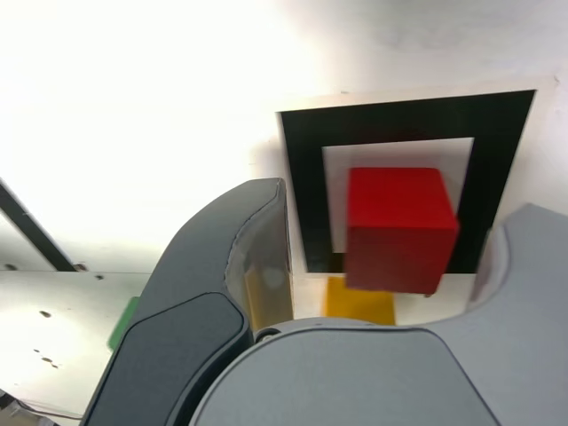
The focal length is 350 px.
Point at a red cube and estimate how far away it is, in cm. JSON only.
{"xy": [403, 225], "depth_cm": 13.1}
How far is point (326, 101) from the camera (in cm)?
14.1
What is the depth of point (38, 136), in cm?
17.4
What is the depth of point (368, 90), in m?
0.135
